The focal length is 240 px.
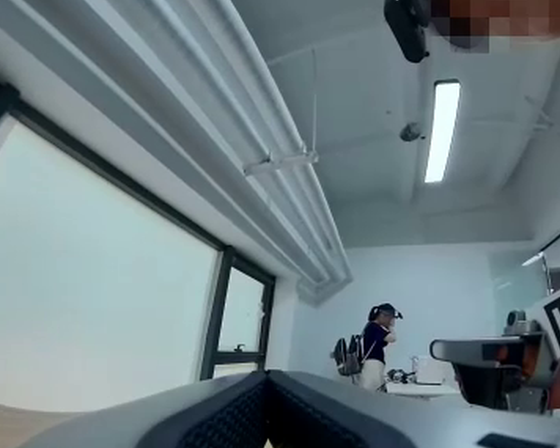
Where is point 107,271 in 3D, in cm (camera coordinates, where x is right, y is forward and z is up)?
(-89.4, 103.6, -22.7)

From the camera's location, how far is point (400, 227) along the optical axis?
349.6 cm

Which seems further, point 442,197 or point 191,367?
point 442,197

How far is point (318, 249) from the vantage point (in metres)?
2.387

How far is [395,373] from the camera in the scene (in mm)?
2013

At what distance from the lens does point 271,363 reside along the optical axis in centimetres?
218.9

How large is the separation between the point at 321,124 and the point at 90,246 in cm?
251.2

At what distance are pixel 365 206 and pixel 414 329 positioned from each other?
2031 mm

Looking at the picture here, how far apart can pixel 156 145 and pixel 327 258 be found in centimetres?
208.8

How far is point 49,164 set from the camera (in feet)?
2.671

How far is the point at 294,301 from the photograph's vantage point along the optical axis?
2461mm

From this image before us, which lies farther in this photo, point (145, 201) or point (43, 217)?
point (145, 201)

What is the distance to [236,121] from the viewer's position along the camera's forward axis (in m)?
1.079

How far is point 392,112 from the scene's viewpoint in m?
2.349

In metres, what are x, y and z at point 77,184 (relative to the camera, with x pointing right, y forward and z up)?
(-0.984, 0.943, 0.224)

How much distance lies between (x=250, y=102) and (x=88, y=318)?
128.5cm

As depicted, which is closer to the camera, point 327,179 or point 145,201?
point 145,201

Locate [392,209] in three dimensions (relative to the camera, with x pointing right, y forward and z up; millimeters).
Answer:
(1797, 3673, 252)

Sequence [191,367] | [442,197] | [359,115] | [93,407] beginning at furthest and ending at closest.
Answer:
[442,197], [359,115], [191,367], [93,407]

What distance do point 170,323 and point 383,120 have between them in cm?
279.7

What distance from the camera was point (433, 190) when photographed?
3.545 m

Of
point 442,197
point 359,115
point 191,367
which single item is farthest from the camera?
point 442,197

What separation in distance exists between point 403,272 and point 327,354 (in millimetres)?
1569
